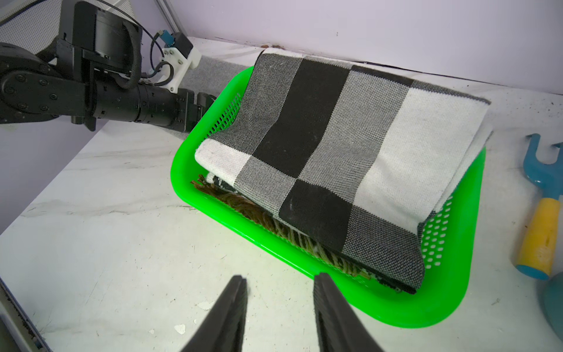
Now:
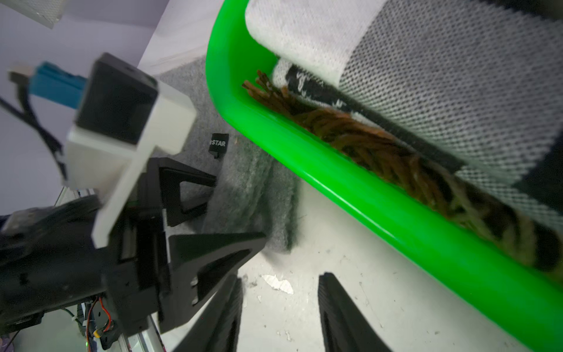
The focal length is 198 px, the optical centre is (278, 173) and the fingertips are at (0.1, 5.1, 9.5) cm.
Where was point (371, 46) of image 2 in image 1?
[243, 174]
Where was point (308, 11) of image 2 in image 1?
[221, 158]
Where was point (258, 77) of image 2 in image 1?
[199, 178]
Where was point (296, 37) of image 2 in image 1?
[217, 167]
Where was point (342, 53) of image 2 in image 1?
[233, 176]
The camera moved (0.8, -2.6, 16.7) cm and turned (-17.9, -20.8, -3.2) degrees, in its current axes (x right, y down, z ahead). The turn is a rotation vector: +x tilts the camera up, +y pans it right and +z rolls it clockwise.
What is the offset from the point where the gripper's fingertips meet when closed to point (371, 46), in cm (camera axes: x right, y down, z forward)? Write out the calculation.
Match in image 1: (243, 174)
Lens distortion: small, but non-square pixels can throw off triangulation
Depth by eye ≈ 9.7 cm
Right of the camera ≈ 4.6 cm
Down from the camera ≈ -5.9 cm
From the fingertips = (right, down, depth) - fingertips = (4.6, -5.9, 9.7) - (0.1, 5.1, 9.5) = (4.5, -11.0, 0.2) cm
If I closed now, would that point be between the fingertips? no
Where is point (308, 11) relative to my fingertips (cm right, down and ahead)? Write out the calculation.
Match in image 1: (221, 158)
Lens distortion: small, but non-square pixels can throw off triangulation
Depth by eye ≈ 11.6 cm
Right of the camera ≈ 1.8 cm
Down from the camera ≈ -8.9 cm
From the fingertips = (right, down, depth) - fingertips = (1.8, -8.9, 11.6) - (0.1, 5.1, 9.5) = (1.7, -14.0, 2.1) cm
If I closed now, would that point be between the fingertips? no
